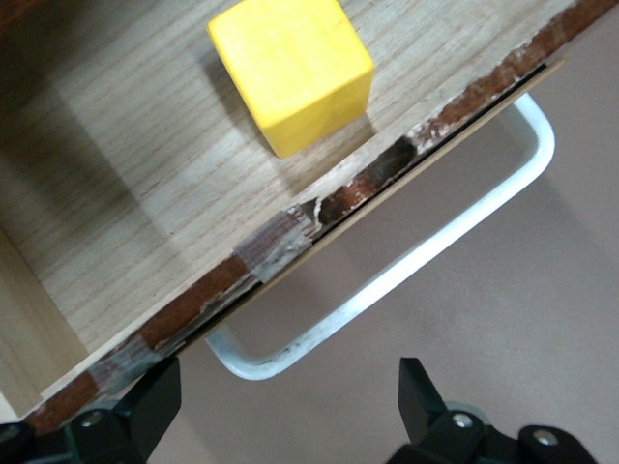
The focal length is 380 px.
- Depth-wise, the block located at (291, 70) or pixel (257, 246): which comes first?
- pixel (257, 246)
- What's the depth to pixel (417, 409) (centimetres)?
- 12.3 centimetres
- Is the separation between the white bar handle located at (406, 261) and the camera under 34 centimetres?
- yes
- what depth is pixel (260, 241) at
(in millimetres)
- 122 millimetres
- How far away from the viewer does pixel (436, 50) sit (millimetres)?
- 189 millimetres
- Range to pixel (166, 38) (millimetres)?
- 199 millimetres
